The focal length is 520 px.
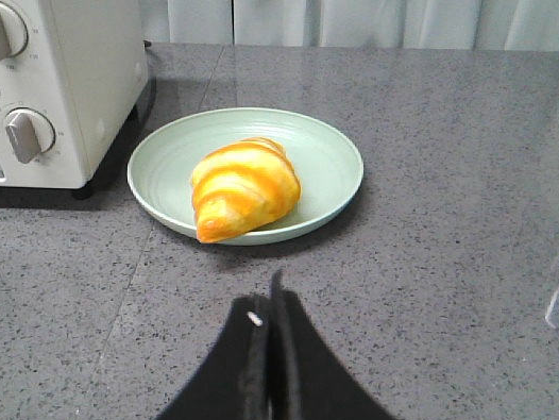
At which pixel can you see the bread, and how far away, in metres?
(241, 189), 0.355 metres

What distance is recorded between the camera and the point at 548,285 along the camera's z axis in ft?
1.219

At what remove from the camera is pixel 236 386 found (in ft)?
0.257

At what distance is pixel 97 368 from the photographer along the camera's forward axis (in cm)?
30.9

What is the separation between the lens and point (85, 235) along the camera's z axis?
0.401m

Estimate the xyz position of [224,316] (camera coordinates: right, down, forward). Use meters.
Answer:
(-0.036, 0.069, 0.342)

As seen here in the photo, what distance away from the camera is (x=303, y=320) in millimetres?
100

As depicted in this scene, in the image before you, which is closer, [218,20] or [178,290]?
[178,290]

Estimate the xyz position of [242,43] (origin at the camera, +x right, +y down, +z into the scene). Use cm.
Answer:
(-5.2, -23.6, 73.1)

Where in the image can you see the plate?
(324,162)

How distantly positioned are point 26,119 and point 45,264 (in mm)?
104

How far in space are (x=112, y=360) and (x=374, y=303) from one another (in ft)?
0.559

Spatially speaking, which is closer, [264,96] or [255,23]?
[264,96]

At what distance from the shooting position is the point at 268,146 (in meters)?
0.398

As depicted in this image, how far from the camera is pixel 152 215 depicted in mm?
393

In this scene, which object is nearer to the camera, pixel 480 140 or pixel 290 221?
pixel 290 221

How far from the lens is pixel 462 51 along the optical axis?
71.6 centimetres

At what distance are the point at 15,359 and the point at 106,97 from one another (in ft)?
0.719

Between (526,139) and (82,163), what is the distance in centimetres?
41.8
